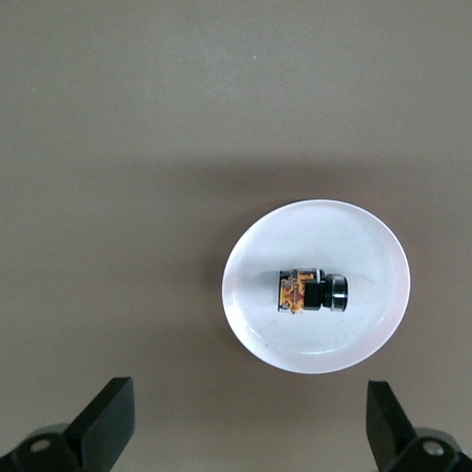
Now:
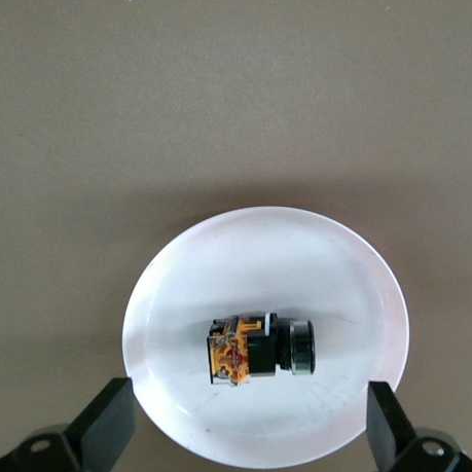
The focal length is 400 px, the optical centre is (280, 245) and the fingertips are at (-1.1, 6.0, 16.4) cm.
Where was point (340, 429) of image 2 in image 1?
[355, 353]
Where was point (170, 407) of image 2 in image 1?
[245, 327]
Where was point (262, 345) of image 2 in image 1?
[314, 289]
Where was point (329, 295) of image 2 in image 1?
[359, 261]
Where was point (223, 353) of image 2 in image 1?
[288, 292]
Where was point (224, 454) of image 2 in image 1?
[276, 361]
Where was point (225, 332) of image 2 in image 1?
[290, 278]
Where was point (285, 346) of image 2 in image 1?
[328, 291]
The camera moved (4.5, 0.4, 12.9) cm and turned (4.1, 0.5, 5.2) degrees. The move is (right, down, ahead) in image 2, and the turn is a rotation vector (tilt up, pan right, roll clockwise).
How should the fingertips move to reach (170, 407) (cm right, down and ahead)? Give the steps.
Match in image 1: (245, 327)
Lens distortion: small
Without the rotation = (245, 327) rotated by (-4.1, -0.5, -5.2) degrees = (250, 360)
Disparity in x = 250 − 170 = 80 px
Pixels from centre = 250 − 280 = -30 px
Depth = (focal length × move right − pixels from centre × move ahead) ÷ disparity = (400 × 4.5 − (-30) × 12.9) ÷ 80 = (1800 − (-387)) ÷ 80 = 2187 ÷ 80 = 27.3 cm
Right of the camera = (x − centre x) × depth ÷ focal length = (170 − 280) × 27.3 ÷ 400 = -7.5 cm
Down from the camera = (y − centre y) × depth ÷ focal length = (407 − 245) × 27.3 ÷ 400 = 11.1 cm
Offset = (right, down, depth) − fingertips = (-7.5, 11.1, 27.3) − (-1.1, 6.0, 16.4) = (-6.4, 5.1, 10.9) cm
Is that point where the fingertips would close? no
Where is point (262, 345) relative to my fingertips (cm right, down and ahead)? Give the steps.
Match in image 1: (314, 289)
Lens distortion: small
Without the rotation = (314, 289) rotated by (-4.1, -0.5, -5.2) degrees = (316, 315)
Disparity in x = 316 − 262 = 54 px
Pixels from centre = 316 − 280 = 36 px
Depth = (focal length × move right − pixels from centre × move ahead) ÷ disparity = (400 × 4.5 − 36 × 12.9) ÷ 54 = (1800 − 464.4) ÷ 54 = 1335.6 ÷ 54 = 24.7 cm
Right of the camera = (x − centre x) × depth ÷ focal length = (262 − 280) × 24.7 ÷ 400 = -1.1 cm
Down from the camera = (y − centre y) × depth ÷ focal length = (345 − 245) × 24.7 ÷ 400 = 6.2 cm
Offset = (right, down, depth) − fingertips = (-1.1, 6.2, 24.7) − (-1.1, 6.0, 16.4) = (0.0, 0.2, 8.3) cm
Is that point where the fingertips would close? no
